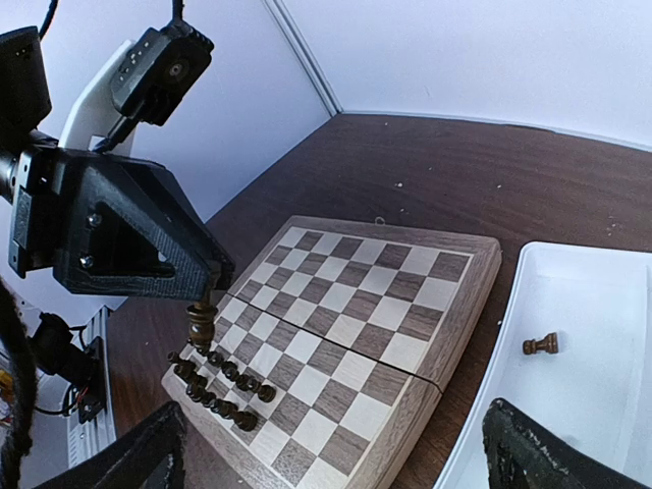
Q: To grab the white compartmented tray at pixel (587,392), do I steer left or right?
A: Right
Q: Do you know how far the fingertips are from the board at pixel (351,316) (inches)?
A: 8.5 inches
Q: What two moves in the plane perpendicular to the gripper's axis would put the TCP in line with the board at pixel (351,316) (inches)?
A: Right by 0.7 inches, down by 3.9 inches
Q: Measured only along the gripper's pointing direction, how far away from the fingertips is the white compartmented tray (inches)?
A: 2.3 inches
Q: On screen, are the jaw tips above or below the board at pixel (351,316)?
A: Below
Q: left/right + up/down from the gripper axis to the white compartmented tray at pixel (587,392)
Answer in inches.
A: Right by 6.9 inches, down by 3.2 inches
